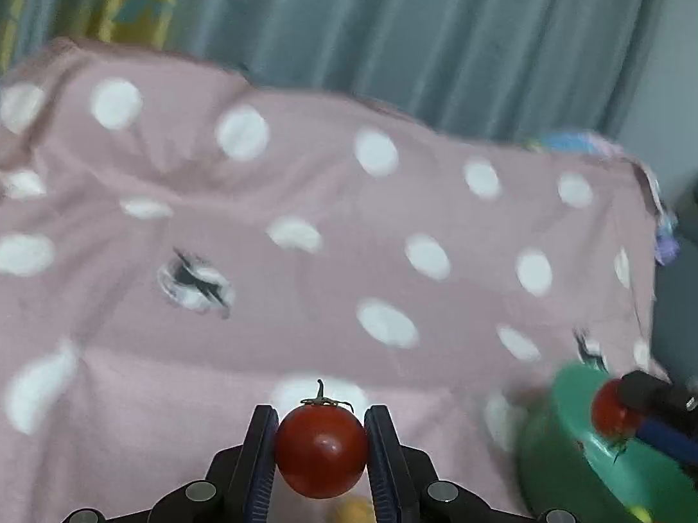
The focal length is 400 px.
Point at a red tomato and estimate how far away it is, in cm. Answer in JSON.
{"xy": [320, 442], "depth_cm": 10.3}
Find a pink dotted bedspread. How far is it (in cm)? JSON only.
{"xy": [170, 245], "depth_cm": 39.1}
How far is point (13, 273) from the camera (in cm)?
26.4
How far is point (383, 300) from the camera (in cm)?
44.0
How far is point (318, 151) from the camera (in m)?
0.52
